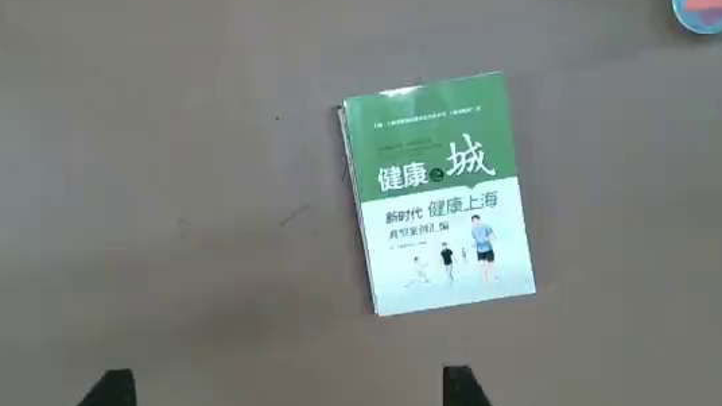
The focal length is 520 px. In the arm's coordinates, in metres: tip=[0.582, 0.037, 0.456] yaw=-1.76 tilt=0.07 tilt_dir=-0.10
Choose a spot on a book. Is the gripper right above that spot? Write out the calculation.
Book: at (430, 151)
Where the gripper would land: (319, 218)
Error right in the picture ≈ 0.120 m
Error up in the picture ≈ 0.075 m
Picture right, in the arm's axes = (cos(yaw), sin(yaw)) = (cos(-1.76), sin(-1.76)) = (-0.188, -0.982)
Picture up, in the arm's axes = (-sin(yaw), cos(yaw)) = (0.982, -0.188)
Move = error right · picture right + error up · picture up = 0.120 · (-0.188, -0.982) + 0.075 · (0.982, -0.188) = (0.051, -0.132) m
Target = tip + move = (0.582, 0.037) + (0.051, -0.132) = (0.633, -0.095) m
Length of the move = √(0.051² + (-0.132)²) = 0.142 m
Lined up (within 0.02 m)? 0.142 ≥ 0.02, so no
